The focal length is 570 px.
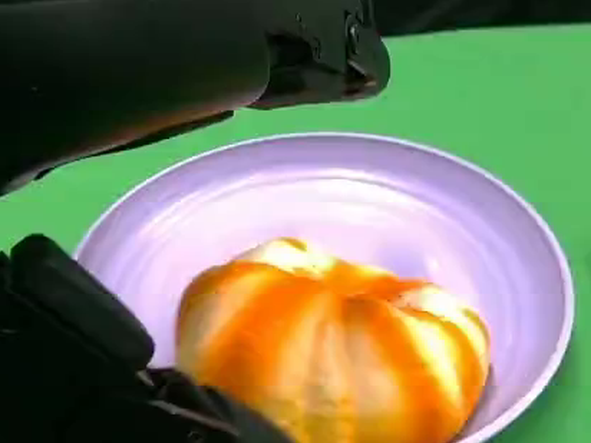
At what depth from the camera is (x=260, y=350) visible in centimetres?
16.1

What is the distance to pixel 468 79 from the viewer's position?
433 millimetres

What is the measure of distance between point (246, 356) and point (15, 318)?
0.088 metres

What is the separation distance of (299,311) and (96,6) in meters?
0.118

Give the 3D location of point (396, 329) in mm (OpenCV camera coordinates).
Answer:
(30, 32, 167)

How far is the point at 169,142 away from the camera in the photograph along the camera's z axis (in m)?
0.369

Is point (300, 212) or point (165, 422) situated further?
point (300, 212)

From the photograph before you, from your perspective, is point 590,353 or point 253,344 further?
point 590,353

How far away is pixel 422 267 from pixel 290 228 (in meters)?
0.068

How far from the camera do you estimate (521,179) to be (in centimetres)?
32.0

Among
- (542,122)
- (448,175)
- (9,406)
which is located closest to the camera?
(9,406)

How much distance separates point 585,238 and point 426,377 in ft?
0.515

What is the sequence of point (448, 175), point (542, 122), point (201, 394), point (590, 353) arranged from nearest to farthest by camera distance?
point (201, 394) < point (590, 353) < point (448, 175) < point (542, 122)

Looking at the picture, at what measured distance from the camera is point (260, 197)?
30.0cm

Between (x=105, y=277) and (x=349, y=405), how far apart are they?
13.2cm

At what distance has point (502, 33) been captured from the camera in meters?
0.509

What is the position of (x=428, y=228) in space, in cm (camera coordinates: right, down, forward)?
(6.4, 0.4, 27.4)

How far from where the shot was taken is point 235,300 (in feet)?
0.589

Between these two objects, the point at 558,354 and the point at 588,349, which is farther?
the point at 588,349

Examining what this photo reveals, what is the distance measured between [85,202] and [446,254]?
0.650 ft

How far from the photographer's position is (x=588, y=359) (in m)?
0.215

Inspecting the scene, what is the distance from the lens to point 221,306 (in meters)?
0.180

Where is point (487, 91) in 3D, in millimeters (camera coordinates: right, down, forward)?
(138, -94, 415)
